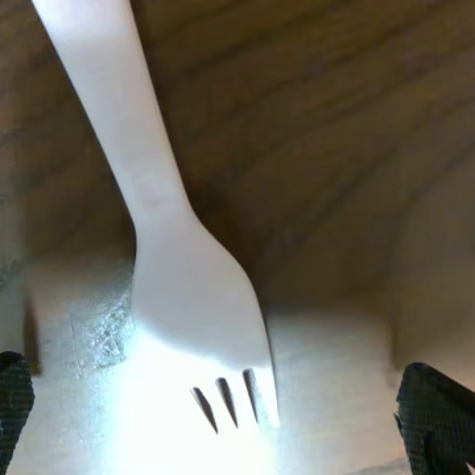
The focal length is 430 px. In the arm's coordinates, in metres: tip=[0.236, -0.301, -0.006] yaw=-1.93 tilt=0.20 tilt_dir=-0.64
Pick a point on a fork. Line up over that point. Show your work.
Fork: at (193, 302)
Going straight down, the gripper lands at: (209, 382)
Error right in the picture: about -0.004 m
Error up in the picture: about 0.021 m
Picture right, in the arm's axes = (cos(yaw), sin(yaw)) = (cos(-1.93), sin(-1.93)) = (-0.352, -0.936)
Picture up, in the arm's axes = (-sin(yaw), cos(yaw)) = (0.936, -0.352)
Move = error right * picture right + error up * picture up = -0.004 * (-0.352, -0.936) + 0.021 * (0.936, -0.352) = (0.021, -0.004) m
Target = tip + move = (0.236, -0.301) + (0.021, -0.004) = (0.257, -0.305) m
Length of the move = sqrt(0.021^2 + (-0.004)^2) = 0.021 m
Lined up before moving (within 0.02 m)? 0.021 >= 0.02, so no
